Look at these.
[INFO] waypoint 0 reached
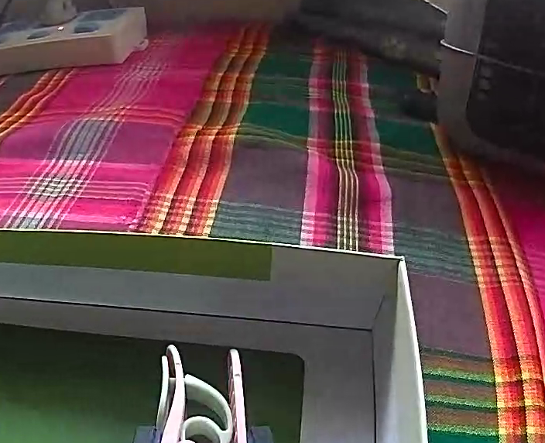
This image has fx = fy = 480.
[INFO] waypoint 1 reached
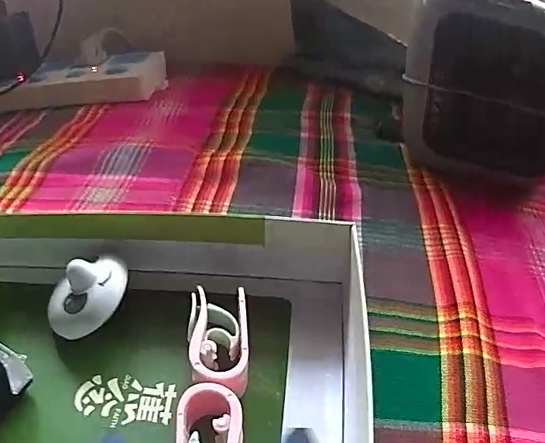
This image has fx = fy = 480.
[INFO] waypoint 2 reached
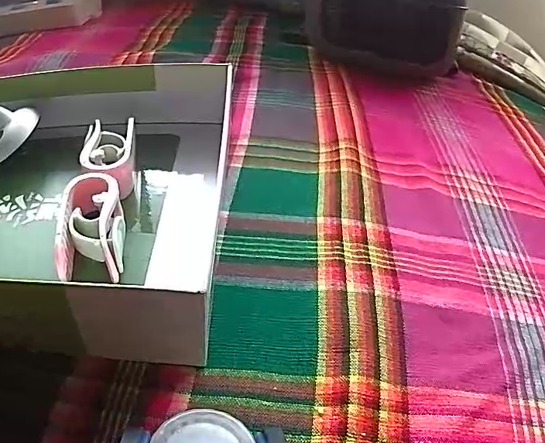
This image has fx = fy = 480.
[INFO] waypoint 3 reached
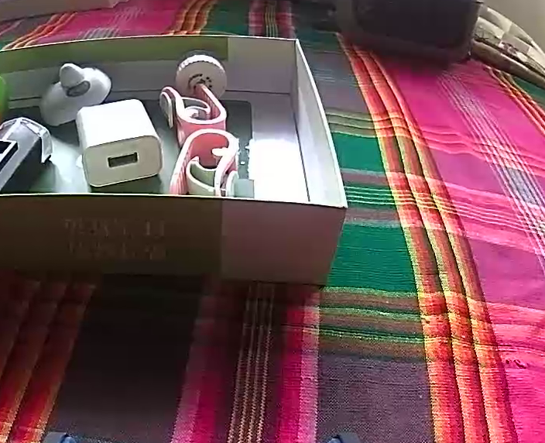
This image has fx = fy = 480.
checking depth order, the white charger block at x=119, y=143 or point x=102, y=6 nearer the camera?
the white charger block at x=119, y=143
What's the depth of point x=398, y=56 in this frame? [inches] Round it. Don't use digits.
fifteen inches
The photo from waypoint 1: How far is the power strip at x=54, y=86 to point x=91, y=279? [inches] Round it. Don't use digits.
twelve inches
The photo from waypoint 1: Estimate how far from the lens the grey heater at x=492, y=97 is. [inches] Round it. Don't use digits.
eleven inches
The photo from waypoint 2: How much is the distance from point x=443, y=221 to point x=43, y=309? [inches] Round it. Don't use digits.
seven inches
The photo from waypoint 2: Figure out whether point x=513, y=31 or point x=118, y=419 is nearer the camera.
point x=118, y=419
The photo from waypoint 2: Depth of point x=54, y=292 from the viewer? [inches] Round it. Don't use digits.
five inches
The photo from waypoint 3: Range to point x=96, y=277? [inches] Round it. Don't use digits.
six inches
